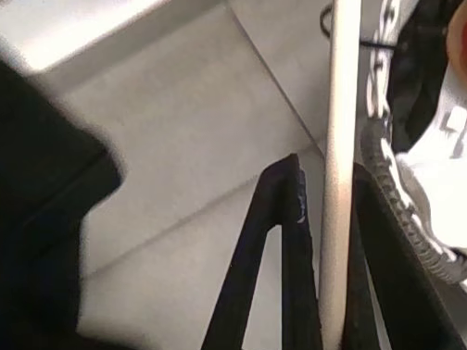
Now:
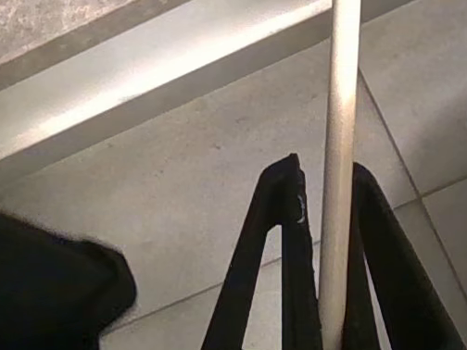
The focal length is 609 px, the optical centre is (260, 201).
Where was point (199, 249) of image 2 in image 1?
[114, 218]
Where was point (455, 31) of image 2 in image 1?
out of view
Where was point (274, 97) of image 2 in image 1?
[170, 66]
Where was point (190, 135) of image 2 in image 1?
[93, 111]
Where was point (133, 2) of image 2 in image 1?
out of view
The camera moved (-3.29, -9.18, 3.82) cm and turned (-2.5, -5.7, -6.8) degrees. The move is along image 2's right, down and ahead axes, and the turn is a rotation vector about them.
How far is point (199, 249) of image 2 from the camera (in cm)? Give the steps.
Same point in image 1: (114, 218)
Lens distortion: small
Without the rotation = (114, 218) rotated by (2.5, 5.7, 6.8) degrees = (177, 178)
Disparity in y = 178 - 249 = -71 px
Pixels from centre = 178 - 201 = -23 px
Depth = (focal length · move down - pixels from centre · move ahead) / disparity = (609 · (-9.18) - (-23) · 3.82) / (-71) = (-5590.62 - (-87.86)) / (-71) = -5502.76 / (-71) = 77.5 cm
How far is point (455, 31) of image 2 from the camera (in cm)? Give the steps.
Same point in image 1: out of view, so can't triangulate
Depth ≈ 74.0 cm
